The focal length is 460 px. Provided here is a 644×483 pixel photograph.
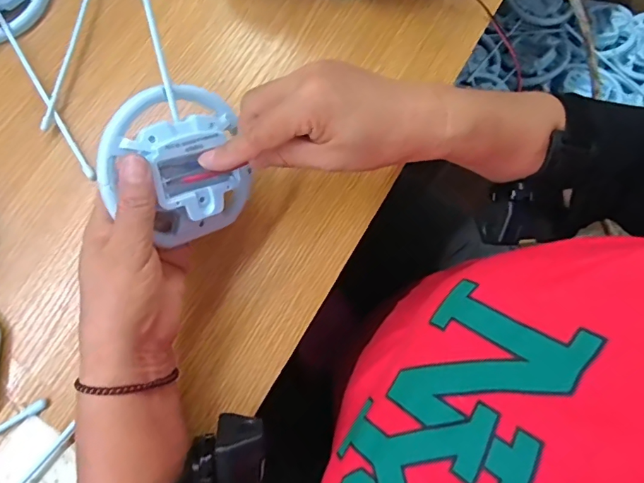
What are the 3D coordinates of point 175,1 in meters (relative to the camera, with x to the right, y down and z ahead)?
(-0.130, -0.213, 0.373)

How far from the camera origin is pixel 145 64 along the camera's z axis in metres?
0.363

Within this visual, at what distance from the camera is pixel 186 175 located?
0.279m

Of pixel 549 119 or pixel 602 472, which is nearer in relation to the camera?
pixel 602 472

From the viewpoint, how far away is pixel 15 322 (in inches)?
12.93

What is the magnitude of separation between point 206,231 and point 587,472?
228mm

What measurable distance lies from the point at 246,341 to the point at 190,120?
6.39 inches

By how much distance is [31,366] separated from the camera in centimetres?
32.5

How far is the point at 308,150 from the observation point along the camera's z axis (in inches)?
10.69

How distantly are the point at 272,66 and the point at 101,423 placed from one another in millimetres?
292

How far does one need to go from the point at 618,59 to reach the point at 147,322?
2.433ft

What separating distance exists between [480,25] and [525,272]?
0.259 m

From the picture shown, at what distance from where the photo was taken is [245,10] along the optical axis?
386mm

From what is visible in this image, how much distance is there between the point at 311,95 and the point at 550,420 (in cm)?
18.6

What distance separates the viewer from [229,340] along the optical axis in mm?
340

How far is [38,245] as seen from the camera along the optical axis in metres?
0.340

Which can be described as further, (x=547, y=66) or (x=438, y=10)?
(x=547, y=66)

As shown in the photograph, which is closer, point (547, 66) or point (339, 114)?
point (339, 114)

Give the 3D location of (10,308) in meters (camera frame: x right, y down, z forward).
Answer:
(-0.229, 0.048, 0.330)

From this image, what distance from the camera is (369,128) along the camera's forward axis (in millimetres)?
255

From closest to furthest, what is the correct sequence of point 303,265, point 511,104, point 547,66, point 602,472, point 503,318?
point 602,472 < point 503,318 < point 511,104 < point 303,265 < point 547,66

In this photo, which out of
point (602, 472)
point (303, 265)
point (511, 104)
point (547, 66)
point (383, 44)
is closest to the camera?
point (602, 472)

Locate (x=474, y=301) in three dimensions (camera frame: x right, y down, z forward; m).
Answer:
(0.080, 0.030, 0.255)
